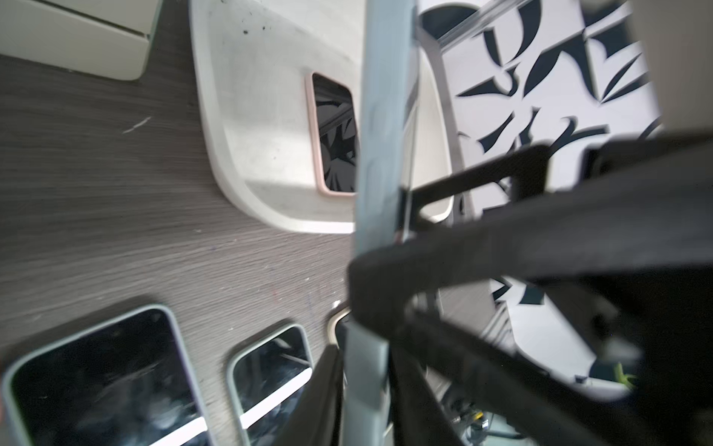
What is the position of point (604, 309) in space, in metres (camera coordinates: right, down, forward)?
(0.081, 0.026, 0.082)

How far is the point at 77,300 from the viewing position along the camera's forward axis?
162 mm

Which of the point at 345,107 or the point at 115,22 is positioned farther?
the point at 345,107

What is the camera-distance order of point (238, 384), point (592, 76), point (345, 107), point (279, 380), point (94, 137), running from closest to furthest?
1. point (94, 137)
2. point (238, 384)
3. point (279, 380)
4. point (345, 107)
5. point (592, 76)

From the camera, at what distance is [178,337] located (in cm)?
19.2

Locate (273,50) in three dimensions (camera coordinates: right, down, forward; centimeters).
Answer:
(-9.3, -18.1, 28.0)

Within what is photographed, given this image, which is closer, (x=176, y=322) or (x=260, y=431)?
(x=176, y=322)

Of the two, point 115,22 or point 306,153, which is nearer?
point 115,22

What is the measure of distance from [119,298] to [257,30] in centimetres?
26.5

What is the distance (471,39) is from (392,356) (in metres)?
0.843

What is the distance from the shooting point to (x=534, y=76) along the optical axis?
23.55 inches

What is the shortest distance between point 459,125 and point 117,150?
2.468ft

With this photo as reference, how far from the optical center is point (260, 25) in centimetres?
27.3

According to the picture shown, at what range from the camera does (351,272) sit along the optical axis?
6.1 centimetres

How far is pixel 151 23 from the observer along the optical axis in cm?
15.2

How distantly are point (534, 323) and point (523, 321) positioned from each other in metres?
0.025

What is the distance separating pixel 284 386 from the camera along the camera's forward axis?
24.1 cm

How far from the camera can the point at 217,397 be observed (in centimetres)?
20.7

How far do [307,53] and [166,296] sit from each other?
291 mm

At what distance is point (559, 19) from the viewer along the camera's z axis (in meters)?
0.553

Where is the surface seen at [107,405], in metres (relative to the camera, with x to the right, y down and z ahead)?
(-0.154, 0.105, 0.163)

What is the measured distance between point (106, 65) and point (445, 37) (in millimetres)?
775

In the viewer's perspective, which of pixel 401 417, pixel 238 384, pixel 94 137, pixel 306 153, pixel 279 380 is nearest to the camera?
pixel 401 417
